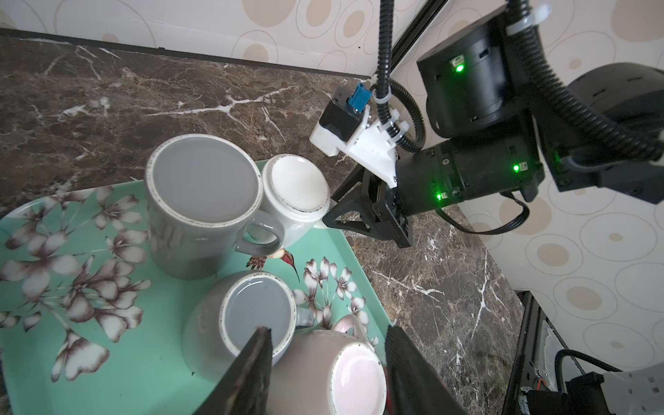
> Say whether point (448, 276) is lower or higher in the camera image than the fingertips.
higher
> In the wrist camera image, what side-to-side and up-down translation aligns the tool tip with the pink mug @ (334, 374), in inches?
0.2 to the right, 3.2 down
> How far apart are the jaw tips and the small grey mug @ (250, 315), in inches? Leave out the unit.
3.1
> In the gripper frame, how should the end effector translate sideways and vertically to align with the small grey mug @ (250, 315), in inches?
2.0 to the left, 1.6 down
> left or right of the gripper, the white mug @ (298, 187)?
left
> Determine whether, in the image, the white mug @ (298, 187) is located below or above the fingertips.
above
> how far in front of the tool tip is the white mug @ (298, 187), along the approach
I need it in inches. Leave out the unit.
6.7
